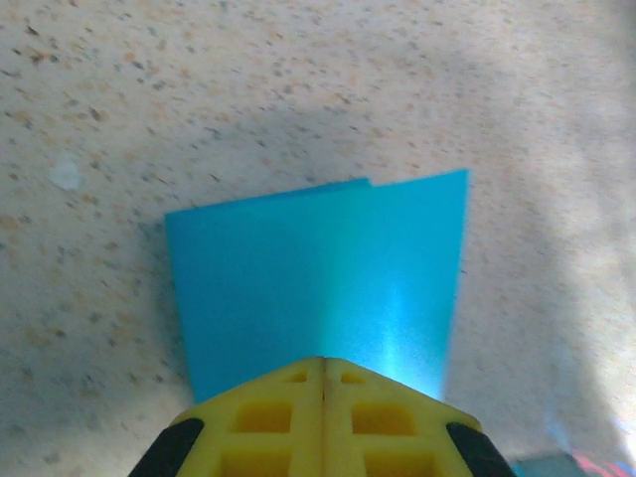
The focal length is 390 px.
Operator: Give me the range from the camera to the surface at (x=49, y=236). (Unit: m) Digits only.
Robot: 0.104
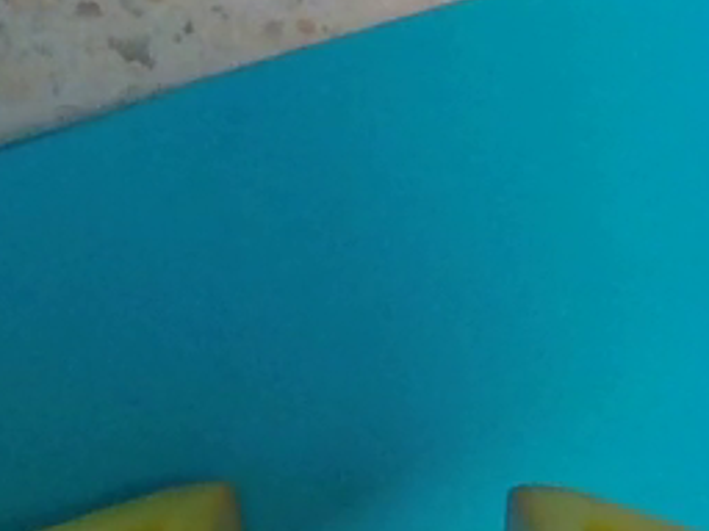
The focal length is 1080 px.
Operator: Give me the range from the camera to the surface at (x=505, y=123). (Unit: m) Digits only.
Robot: 0.103
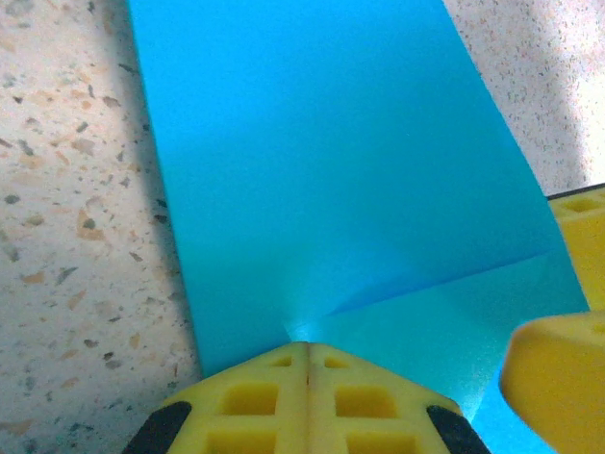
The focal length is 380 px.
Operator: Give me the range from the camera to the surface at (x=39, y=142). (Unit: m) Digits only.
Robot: 0.064
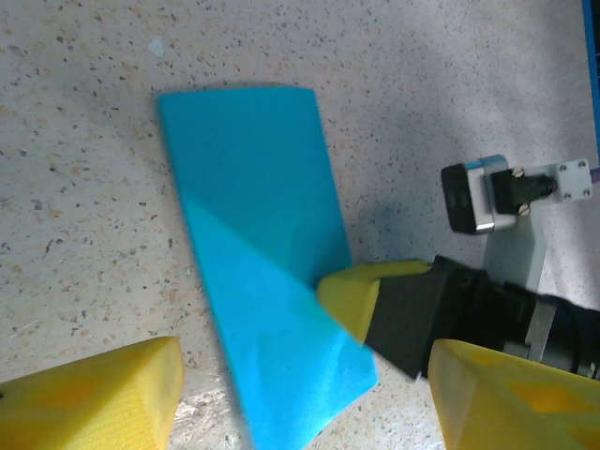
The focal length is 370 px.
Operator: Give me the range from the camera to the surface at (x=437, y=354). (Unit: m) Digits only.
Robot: 0.089
